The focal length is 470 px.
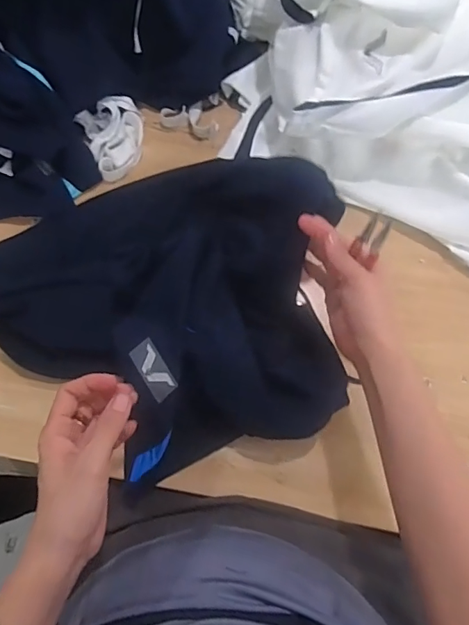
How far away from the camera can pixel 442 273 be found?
0.577 metres

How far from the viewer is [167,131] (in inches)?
24.67

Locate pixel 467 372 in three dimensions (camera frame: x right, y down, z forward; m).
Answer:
(0.252, 0.062, 0.541)

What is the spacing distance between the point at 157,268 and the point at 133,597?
302mm

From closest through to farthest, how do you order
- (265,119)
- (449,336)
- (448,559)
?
(448,559), (449,336), (265,119)

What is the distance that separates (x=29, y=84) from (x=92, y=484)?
1.554 feet

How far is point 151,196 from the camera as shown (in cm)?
57.7

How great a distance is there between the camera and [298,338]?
1.638ft

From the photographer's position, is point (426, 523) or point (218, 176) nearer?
point (426, 523)

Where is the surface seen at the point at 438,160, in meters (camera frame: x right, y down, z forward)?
(0.231, -0.178, 0.542)

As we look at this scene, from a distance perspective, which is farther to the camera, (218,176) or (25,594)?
(218,176)

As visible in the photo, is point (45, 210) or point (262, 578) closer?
point (262, 578)

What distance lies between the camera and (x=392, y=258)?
559 millimetres

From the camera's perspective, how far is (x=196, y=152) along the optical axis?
0.618 m

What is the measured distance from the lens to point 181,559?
0.388m

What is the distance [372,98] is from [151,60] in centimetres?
28.7

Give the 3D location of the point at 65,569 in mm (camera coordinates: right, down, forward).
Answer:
(-111, 165, 309)

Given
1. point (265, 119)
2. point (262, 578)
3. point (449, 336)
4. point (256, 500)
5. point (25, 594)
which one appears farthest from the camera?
point (265, 119)

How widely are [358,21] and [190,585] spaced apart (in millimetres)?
560

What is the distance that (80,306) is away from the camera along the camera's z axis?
1.685 ft

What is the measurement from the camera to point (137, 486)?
48.7 cm

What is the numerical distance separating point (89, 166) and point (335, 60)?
12.87 inches

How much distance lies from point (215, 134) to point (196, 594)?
52.2 cm
